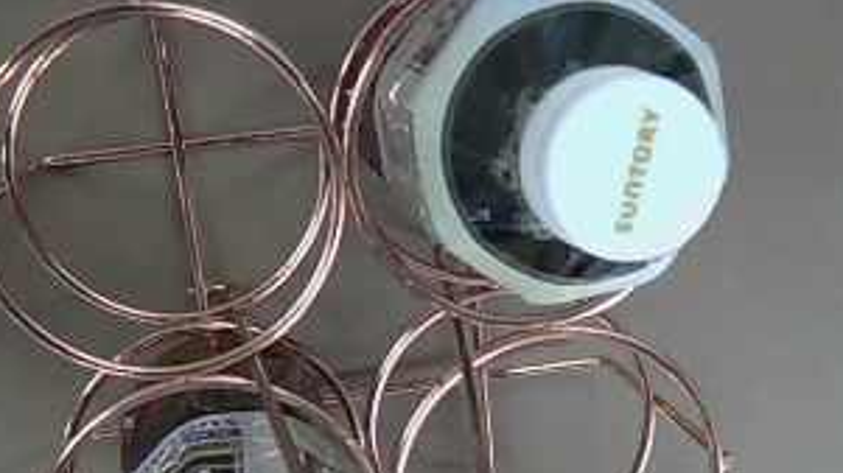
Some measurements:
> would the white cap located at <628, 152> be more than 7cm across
no
